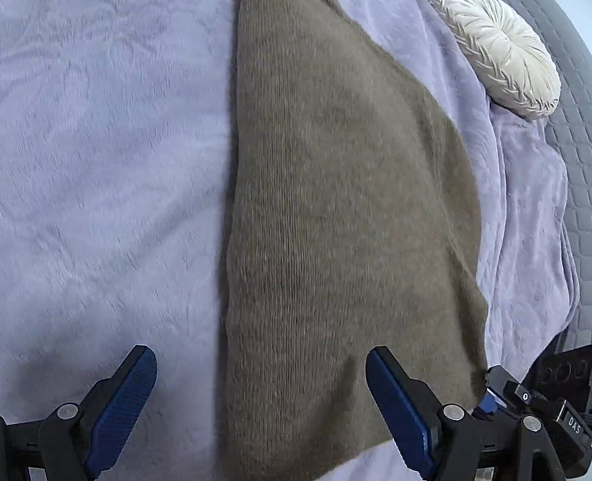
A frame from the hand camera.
What is the depth value of the folded brown sweater at (336, 207), in millimeters? Roughly is fine. Write numbers in words.
Answer: one hundred thirty-three millimetres
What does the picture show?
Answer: A gripper with blue-padded fingers is over a brownish folded piece of fabric lying on pale purple bedding, with a round cream pleated cushion nearby.
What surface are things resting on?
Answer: They are resting on a soft, wrinkled, pale purple cover that looks like bedding.
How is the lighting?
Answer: The lighting is soft and even, with only gentle shadows.
Under 40 millimetres from the camera, the lilac bed at (37, 153)?
Answer: nope
depth from camera for point (126, 307)
[millimeters] Roughly is fine. Write numbers in words.
Answer: ninety-four millimetres
Work out how far the lilac bed at (37, 153) is from the folded brown sweater at (336, 207). [millimeters] Roughly is fine. Write numbers in words.
Answer: one hundred twenty-five millimetres
